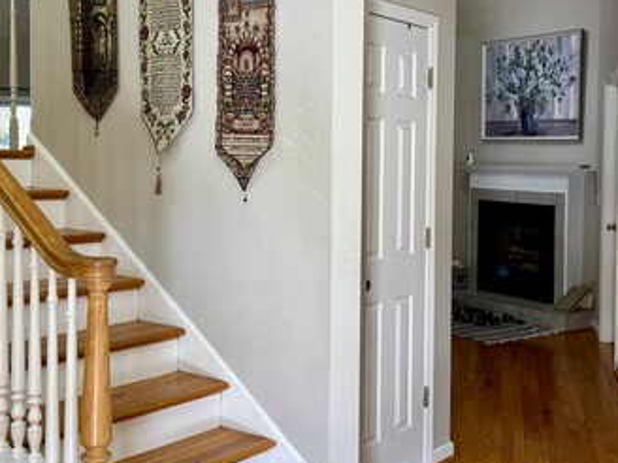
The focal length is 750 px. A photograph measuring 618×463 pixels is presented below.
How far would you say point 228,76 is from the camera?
296 centimetres

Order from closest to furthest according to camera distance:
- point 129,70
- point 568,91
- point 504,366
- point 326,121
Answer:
point 326,121, point 129,70, point 504,366, point 568,91

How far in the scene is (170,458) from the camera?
2.71 m

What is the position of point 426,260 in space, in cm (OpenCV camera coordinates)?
(54, 13, 339)

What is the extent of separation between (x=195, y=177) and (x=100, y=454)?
134cm

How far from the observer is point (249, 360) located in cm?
301

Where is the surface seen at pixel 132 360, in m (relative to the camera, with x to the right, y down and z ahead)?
(-0.68, 0.50, 3.03)

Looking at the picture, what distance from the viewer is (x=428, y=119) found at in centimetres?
333

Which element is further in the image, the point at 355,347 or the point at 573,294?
the point at 573,294

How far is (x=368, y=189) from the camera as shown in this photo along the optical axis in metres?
3.03

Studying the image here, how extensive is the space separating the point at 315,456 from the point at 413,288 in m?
0.87

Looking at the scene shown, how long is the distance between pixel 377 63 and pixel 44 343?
5.45ft

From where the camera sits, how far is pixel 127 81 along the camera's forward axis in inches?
133

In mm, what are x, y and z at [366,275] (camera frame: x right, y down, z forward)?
(238, 177, 3028)

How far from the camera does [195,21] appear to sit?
3086mm

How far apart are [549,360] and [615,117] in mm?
1975

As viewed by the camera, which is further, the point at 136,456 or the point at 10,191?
the point at 136,456

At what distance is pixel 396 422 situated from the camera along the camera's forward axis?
3.29 metres

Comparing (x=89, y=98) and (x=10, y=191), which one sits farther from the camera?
(x=89, y=98)

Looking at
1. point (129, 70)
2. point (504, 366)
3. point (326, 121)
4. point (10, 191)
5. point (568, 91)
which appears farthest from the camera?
point (568, 91)

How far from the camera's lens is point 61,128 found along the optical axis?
3.68 metres

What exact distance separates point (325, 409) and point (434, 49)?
1.66 metres

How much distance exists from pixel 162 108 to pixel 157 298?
2.67 feet
